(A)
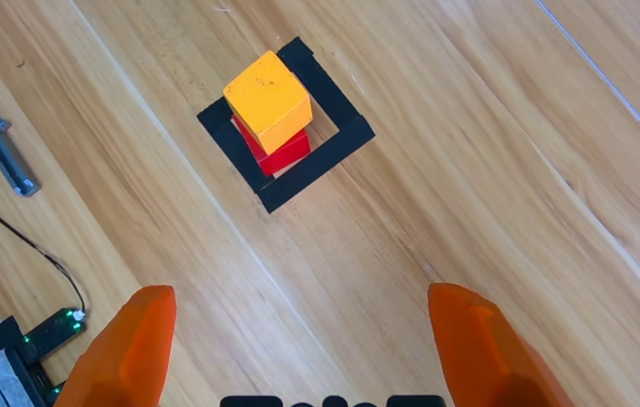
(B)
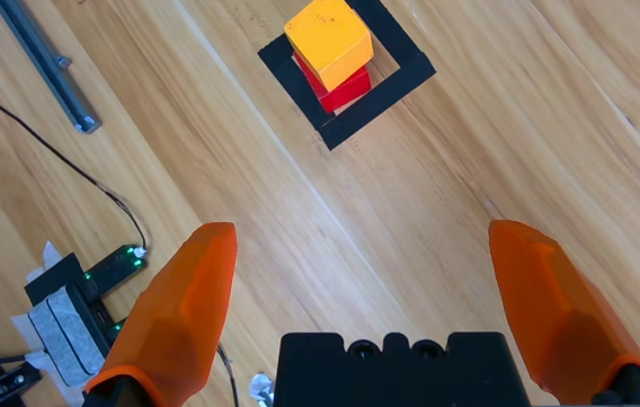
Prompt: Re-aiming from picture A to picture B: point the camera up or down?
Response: down

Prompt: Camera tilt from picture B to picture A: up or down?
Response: up

